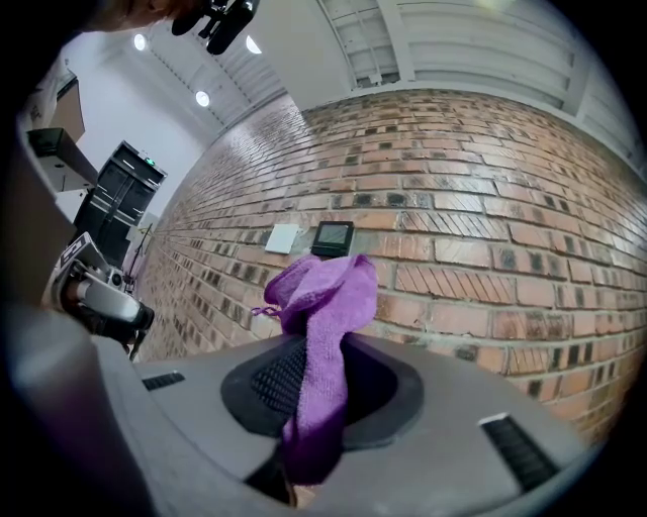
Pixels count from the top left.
The z-distance from the camera to the point at (x=286, y=130) is 838 millimeters.
Measured from the camera, the point at (x=244, y=141) is 1277 millimeters away.
In the real scene, the point at (x=203, y=193) and the point at (x=191, y=311) are separated by 1148 millimeters, point to point.
The distance from the camera to the point at (x=378, y=195) comes out to 356 millimeters.
The distance from the camera to the point at (x=192, y=348) is 445 millimeters.
The point at (x=191, y=311) has a depth from the camera of 527 millimeters.
